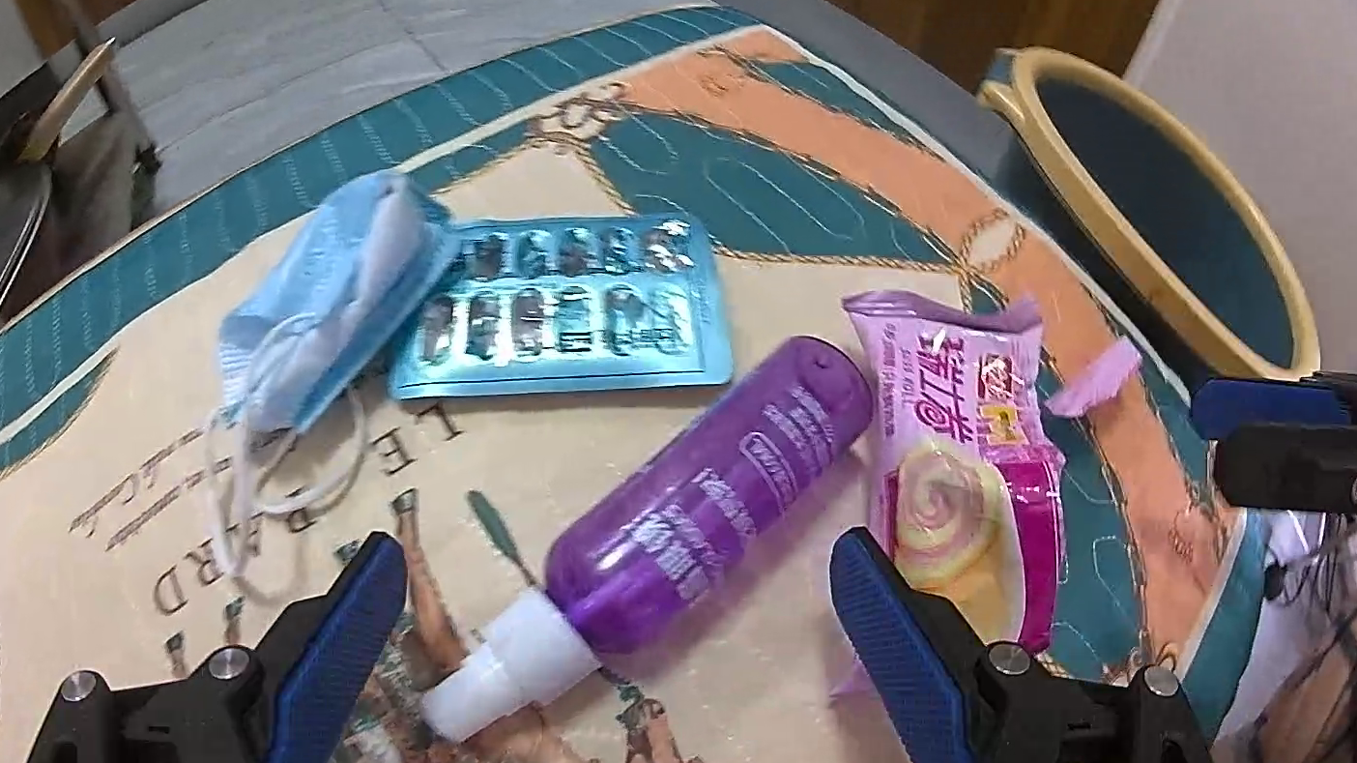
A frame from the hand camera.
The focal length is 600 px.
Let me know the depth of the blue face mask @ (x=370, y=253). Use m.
In this image, the depth of the blue face mask @ (x=370, y=253) is roughly 0.150m.
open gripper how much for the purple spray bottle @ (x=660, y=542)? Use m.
The purple spray bottle @ (x=660, y=542) has a width of 0.028m.
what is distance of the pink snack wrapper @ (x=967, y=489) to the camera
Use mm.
Relative to the camera, the pink snack wrapper @ (x=967, y=489) sits at a depth of 104mm.
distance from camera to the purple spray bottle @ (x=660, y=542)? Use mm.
The purple spray bottle @ (x=660, y=542) is at a depth of 115mm.
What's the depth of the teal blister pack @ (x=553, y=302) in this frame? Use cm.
The z-distance from the camera to the teal blister pack @ (x=553, y=302) is 17.0cm.
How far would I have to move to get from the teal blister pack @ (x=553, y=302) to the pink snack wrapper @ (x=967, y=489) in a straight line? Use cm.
The Euclidean distance from the teal blister pack @ (x=553, y=302) to the pink snack wrapper @ (x=967, y=489) measures 12.0cm.
